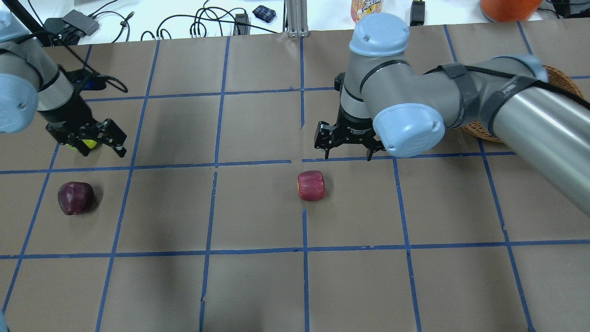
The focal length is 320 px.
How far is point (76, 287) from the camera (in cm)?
77.3
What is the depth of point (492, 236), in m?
0.774
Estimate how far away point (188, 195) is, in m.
0.861
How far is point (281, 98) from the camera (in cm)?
97.3
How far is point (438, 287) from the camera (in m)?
0.737
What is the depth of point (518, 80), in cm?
37.2
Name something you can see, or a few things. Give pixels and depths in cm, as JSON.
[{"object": "black power adapter", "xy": [417, 8], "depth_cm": 117.7}, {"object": "grey usb hub", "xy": [84, 23], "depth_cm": 122.7}, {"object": "aluminium frame post", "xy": [296, 10], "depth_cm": 97.3}, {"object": "small dark blue pouch", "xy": [267, 14], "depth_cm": 120.3}]
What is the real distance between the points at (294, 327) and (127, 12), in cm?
131.7
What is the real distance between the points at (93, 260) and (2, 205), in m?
0.328
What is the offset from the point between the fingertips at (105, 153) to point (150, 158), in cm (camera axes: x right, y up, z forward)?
2.5, -0.9, 17.1
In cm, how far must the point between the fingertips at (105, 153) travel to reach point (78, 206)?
18.5
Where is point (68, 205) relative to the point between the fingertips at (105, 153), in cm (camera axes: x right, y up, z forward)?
-12.8, -12.7, 6.2
